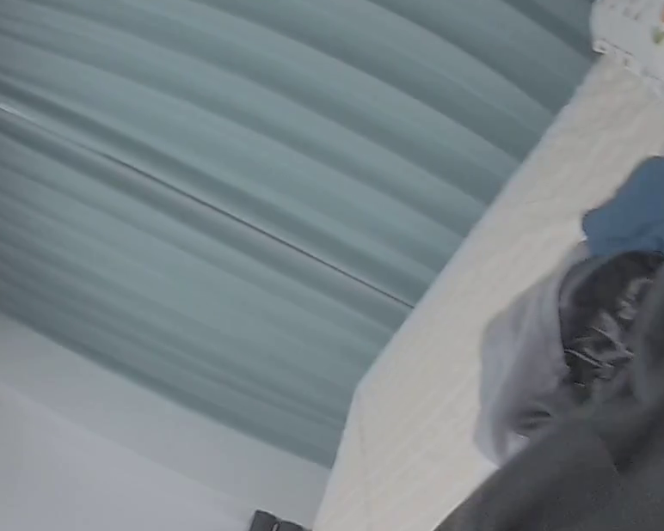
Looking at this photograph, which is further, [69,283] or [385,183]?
[69,283]

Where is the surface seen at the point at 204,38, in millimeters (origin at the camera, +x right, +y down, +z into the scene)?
(-465, -809, 1559)

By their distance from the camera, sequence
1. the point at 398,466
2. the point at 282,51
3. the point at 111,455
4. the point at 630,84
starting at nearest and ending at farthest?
the point at 630,84, the point at 398,466, the point at 282,51, the point at 111,455

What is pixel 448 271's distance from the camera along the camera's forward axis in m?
1.348

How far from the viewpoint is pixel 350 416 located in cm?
166.4

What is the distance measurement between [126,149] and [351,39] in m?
1.053

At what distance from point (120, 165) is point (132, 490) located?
82.49 inches

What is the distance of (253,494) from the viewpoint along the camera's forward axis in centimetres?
266.6

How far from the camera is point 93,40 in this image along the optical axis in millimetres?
1664

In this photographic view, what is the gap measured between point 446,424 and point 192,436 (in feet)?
8.226

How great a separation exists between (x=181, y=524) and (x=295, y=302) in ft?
5.973

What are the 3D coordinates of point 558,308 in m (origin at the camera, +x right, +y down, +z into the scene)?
(0.226, 0.036, 0.409)

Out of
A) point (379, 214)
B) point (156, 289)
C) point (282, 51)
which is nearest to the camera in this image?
point (282, 51)

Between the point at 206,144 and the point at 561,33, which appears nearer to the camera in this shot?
the point at 561,33

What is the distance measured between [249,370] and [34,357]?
1.628 m

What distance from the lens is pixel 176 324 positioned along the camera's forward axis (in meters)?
2.460

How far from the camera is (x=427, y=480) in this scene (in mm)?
705

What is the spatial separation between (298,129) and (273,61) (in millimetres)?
253

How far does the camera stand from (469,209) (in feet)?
5.304

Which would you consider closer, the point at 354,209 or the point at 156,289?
the point at 354,209

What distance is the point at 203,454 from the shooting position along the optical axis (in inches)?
108.46

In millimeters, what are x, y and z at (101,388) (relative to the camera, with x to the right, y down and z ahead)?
(-1585, 753, 2835)

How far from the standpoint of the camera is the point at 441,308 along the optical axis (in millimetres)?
1218
